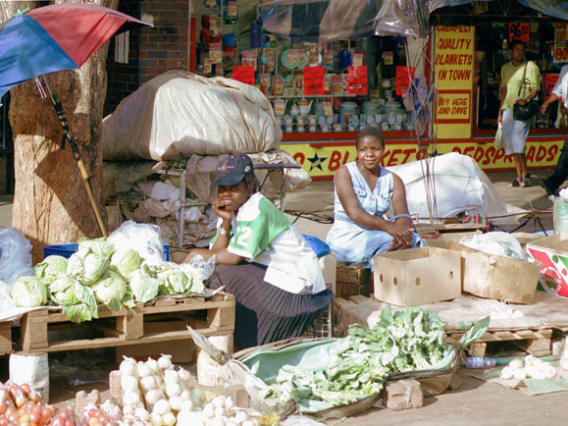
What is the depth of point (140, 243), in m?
5.562
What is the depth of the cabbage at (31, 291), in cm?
464.8
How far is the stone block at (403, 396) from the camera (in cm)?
473.0
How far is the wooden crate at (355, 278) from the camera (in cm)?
633.6
